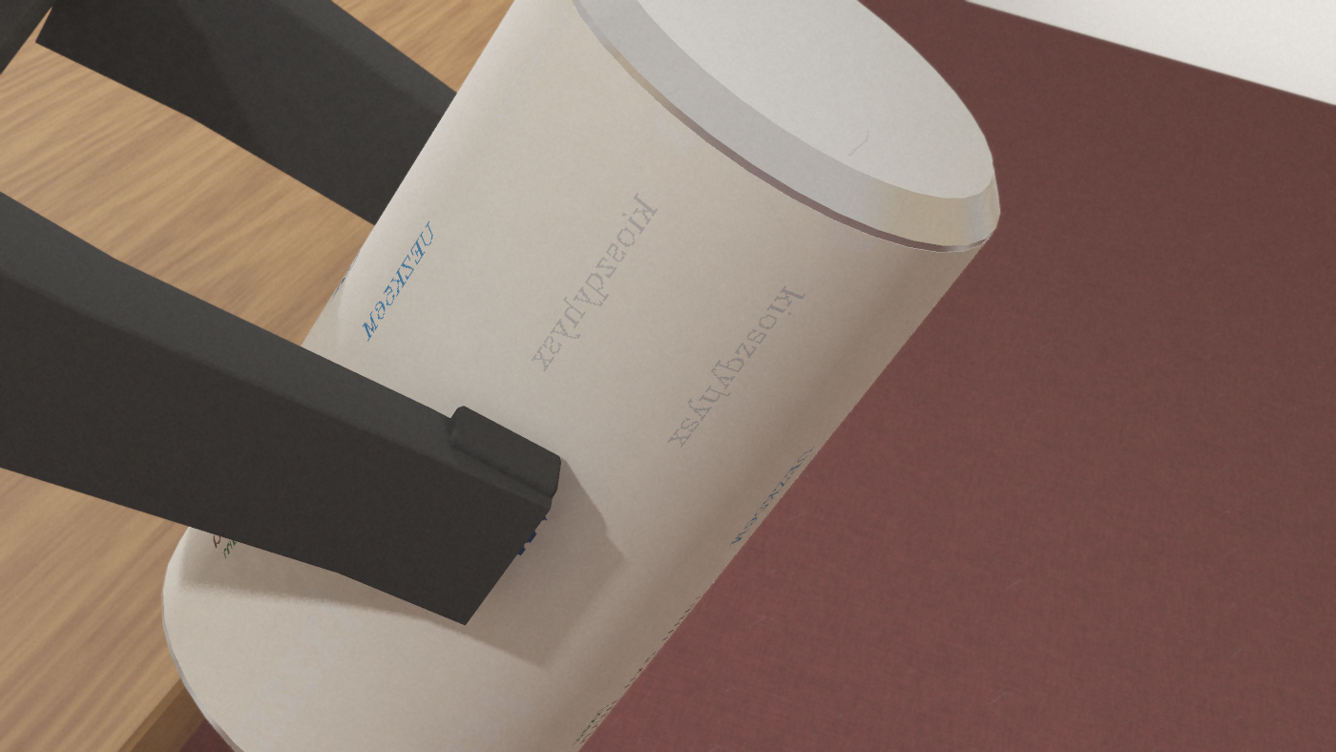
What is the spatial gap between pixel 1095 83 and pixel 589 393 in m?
4.098

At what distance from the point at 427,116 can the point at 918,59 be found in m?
0.074

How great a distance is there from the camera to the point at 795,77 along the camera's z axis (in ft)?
0.835

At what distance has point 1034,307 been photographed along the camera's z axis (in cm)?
298.1

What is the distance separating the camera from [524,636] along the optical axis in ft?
0.901

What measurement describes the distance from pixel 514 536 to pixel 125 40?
10.9cm

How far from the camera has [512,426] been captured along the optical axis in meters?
0.259

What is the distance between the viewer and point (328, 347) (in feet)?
0.913

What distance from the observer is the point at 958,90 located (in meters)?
3.936

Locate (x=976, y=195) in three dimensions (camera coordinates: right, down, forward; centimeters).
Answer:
(3.8, -2.2, 25.9)

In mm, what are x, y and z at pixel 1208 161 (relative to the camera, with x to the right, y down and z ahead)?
(988, -392, 3887)

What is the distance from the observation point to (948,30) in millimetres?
4340

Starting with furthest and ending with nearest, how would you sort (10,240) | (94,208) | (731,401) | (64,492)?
(94,208) → (64,492) → (731,401) → (10,240)

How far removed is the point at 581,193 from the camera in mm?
246

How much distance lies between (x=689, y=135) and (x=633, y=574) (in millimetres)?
63

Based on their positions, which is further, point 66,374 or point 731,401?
point 731,401

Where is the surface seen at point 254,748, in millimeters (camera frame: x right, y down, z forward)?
(-56, 51, 289)

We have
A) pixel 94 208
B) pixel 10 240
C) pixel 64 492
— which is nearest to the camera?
pixel 10 240

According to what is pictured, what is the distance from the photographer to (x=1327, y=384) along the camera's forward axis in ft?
9.760

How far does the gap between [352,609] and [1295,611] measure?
2171 millimetres

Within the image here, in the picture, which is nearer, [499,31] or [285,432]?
[285,432]

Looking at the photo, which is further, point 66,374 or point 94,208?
point 94,208

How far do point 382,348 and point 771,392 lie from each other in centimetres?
5.0
